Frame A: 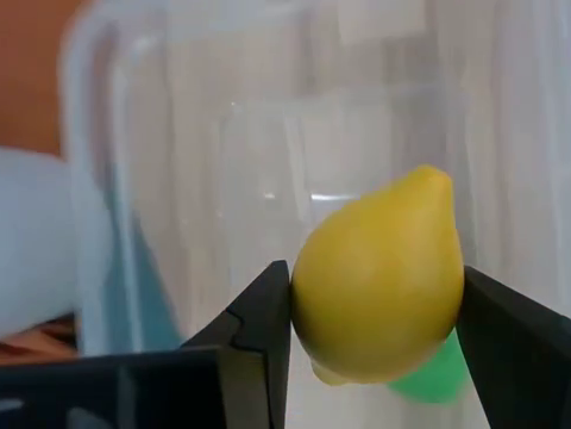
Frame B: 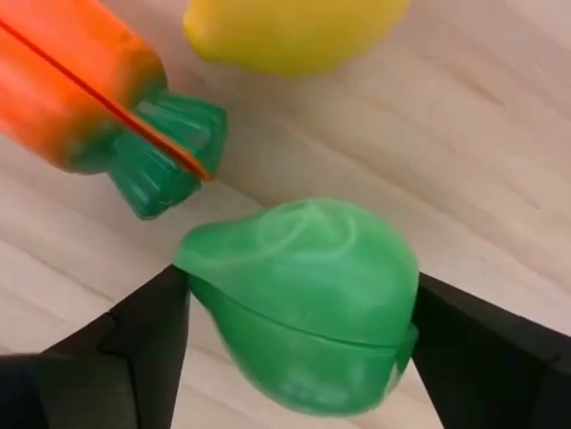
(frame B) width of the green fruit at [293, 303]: 0.047 m
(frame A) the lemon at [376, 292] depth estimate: 0.086 m
